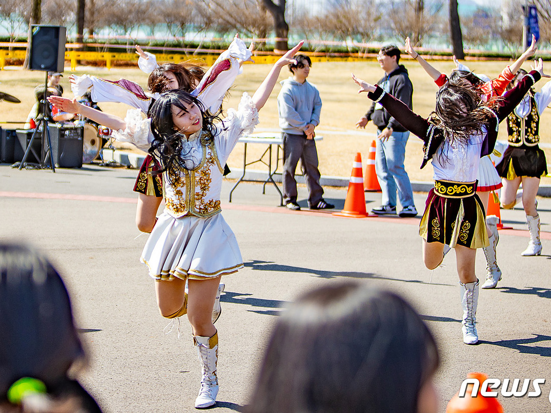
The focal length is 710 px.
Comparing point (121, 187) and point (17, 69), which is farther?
point (17, 69)

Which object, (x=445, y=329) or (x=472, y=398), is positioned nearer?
(x=472, y=398)

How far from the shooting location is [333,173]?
1418 centimetres

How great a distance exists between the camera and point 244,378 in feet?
14.0

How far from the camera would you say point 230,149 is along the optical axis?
4087 millimetres

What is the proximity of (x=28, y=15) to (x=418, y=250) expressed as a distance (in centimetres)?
5276

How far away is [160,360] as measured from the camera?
4499 millimetres

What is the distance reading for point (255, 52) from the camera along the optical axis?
44.4 metres

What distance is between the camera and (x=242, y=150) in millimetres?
16367

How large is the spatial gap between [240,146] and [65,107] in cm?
1301

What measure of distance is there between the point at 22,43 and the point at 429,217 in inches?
1732

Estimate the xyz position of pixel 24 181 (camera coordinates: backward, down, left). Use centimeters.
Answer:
(-1227, -44, 438)

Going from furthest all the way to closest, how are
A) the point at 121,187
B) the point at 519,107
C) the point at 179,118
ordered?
the point at 121,187 > the point at 519,107 > the point at 179,118

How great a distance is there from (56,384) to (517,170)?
7076mm

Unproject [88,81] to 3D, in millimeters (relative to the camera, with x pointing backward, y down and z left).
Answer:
(-4516, -801, 1200)

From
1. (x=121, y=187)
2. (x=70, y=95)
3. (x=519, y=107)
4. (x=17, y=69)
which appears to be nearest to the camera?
(x=519, y=107)

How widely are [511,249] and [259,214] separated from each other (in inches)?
138

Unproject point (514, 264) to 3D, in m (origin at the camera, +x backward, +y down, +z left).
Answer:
(-7.52, 0.61, -2.54)

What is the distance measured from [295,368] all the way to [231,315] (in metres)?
4.39

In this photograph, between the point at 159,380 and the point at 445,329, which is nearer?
the point at 159,380

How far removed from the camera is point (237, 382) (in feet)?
13.8

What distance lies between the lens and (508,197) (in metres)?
7.90

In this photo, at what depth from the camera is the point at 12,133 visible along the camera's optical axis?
1480 centimetres
